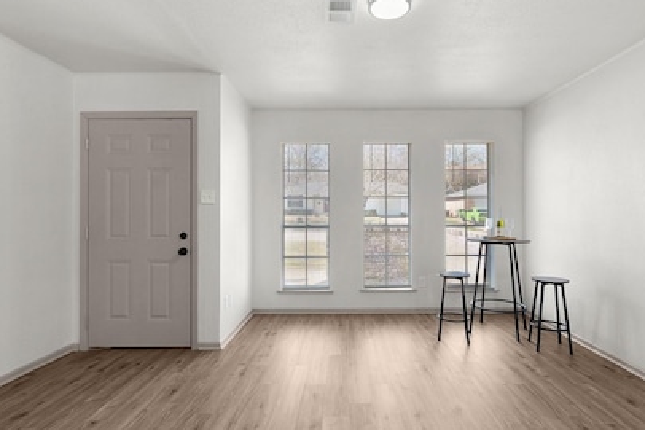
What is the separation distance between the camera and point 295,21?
3152mm

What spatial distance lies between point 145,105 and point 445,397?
357cm

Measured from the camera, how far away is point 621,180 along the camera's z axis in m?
3.69

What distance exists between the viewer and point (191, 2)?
2.91 meters

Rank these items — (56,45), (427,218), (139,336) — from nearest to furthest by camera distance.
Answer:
1. (56,45)
2. (139,336)
3. (427,218)

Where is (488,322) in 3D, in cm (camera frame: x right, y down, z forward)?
(195, 126, 533)

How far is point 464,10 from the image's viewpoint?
2.92 m

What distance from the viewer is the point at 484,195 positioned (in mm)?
5875

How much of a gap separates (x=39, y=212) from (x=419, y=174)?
4.03m

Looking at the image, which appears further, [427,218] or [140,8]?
[427,218]

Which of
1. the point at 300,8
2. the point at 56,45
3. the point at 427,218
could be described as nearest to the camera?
the point at 300,8

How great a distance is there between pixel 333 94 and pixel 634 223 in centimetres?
315

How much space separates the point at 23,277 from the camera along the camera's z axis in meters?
3.79

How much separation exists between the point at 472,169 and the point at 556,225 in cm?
136

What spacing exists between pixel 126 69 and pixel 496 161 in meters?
4.27

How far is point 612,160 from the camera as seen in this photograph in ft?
12.5

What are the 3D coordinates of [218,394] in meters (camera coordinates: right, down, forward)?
(-0.71, 1.25, 3.29)

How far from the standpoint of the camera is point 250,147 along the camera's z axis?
5.82m

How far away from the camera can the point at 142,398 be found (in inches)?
128

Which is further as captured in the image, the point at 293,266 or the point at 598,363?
the point at 293,266

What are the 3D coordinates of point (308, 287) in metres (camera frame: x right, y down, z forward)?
(-0.17, 0.92, 5.93)

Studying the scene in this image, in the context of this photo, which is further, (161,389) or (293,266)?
(293,266)

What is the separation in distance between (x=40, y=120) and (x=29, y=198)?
26.1 inches
